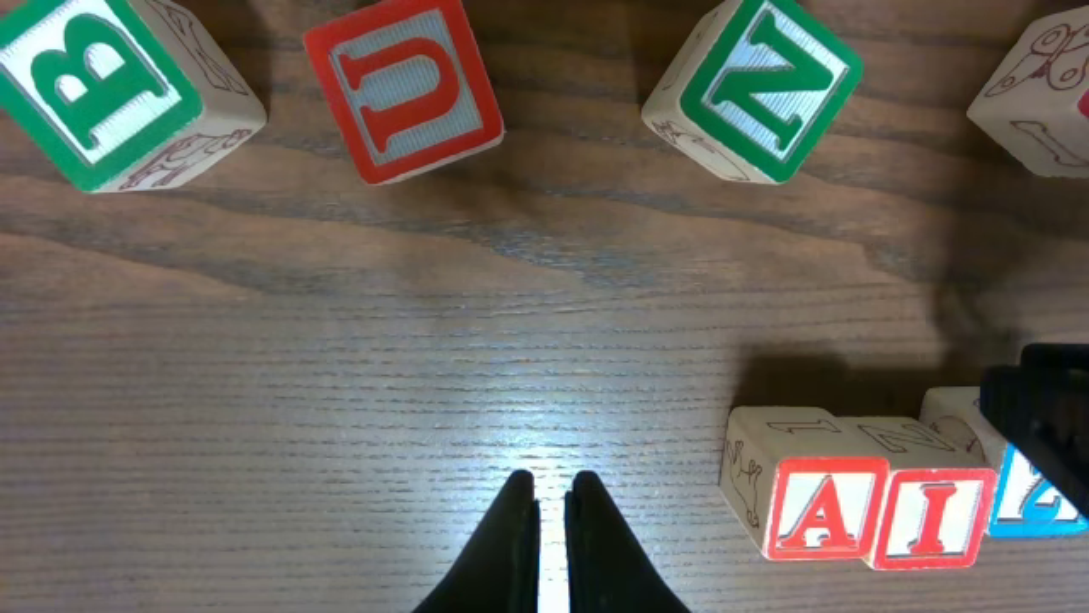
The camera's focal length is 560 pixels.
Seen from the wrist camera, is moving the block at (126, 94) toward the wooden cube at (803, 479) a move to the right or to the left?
Right
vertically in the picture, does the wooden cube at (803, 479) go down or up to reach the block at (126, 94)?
Up
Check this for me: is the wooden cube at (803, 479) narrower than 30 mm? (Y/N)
N
